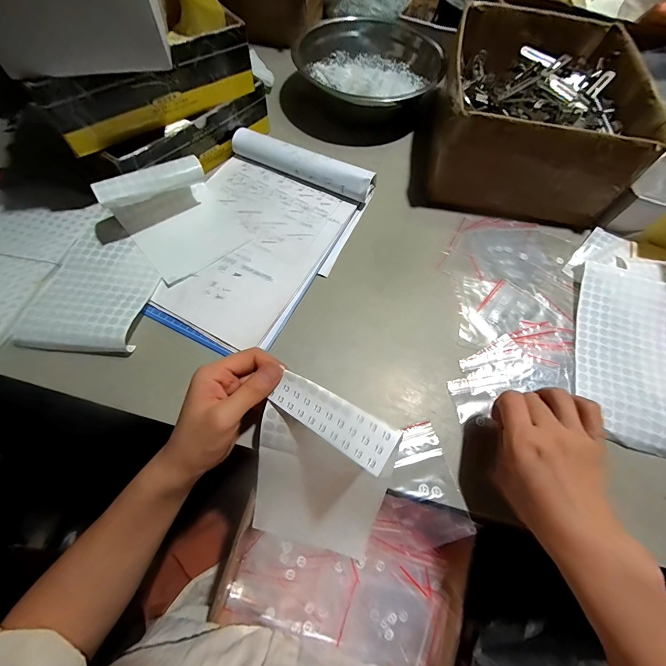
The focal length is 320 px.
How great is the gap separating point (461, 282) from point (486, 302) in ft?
0.13

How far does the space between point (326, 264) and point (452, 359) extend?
7.78 inches

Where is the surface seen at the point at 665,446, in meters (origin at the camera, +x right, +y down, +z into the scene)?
(0.349, 0.119, 0.332)

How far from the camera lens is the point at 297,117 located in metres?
0.56

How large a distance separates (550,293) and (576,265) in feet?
0.22

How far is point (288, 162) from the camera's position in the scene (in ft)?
1.48

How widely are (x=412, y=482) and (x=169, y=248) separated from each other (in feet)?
1.31

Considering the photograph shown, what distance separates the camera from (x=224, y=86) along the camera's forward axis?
1.350 feet

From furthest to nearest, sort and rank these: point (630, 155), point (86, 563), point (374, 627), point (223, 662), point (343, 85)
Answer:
point (343, 85)
point (630, 155)
point (374, 627)
point (86, 563)
point (223, 662)

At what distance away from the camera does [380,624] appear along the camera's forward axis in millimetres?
338

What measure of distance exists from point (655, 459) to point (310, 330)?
0.39m

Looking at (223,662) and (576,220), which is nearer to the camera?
(223,662)

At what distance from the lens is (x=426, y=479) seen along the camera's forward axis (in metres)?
0.32

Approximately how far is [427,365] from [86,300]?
1.304 feet

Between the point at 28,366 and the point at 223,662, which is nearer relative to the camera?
the point at 223,662

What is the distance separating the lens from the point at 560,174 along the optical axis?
412mm

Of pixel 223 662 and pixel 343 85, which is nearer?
pixel 223 662

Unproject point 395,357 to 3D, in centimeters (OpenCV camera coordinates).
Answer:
(7.4, 2.9, 37.7)

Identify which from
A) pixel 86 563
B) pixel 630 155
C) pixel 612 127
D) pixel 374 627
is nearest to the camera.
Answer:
pixel 86 563

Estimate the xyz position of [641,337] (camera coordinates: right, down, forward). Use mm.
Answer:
(374, 5, 383)

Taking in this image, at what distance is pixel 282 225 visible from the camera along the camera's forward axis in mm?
431

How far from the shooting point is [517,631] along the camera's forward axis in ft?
1.80

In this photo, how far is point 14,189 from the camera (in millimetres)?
450
